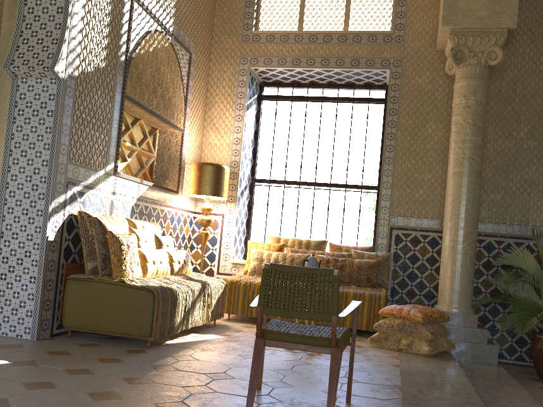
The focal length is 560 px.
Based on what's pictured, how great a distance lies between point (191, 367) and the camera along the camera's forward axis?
582 centimetres

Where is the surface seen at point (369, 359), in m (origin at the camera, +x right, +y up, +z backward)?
(1.26, -2.03, -7.17)

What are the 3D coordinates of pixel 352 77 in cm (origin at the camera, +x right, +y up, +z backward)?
(167, 258, -1162)

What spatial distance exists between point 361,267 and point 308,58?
433cm

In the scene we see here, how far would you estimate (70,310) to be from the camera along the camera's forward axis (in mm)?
6787

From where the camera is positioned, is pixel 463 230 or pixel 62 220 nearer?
pixel 62 220

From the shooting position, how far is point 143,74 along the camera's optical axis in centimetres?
875

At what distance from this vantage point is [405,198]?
1061 centimetres

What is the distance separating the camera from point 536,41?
10415 mm

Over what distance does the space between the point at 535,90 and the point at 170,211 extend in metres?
7.02

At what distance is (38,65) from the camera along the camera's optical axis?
21.6 feet

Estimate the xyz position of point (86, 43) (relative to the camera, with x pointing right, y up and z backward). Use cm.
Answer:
(-235, 202, -718)

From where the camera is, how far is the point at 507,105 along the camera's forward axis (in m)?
10.4

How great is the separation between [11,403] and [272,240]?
278 inches

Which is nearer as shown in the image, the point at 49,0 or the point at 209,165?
the point at 49,0

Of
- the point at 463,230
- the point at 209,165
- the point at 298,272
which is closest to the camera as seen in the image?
the point at 298,272

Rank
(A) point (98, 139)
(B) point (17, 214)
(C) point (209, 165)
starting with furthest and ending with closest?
(C) point (209, 165)
(A) point (98, 139)
(B) point (17, 214)

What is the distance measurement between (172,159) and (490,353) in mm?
6372

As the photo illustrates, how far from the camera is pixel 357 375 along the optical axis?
617 centimetres

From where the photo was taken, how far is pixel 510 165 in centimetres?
1028

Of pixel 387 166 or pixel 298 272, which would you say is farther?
pixel 387 166

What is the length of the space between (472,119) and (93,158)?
6.22 m

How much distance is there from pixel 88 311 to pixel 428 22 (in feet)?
26.9
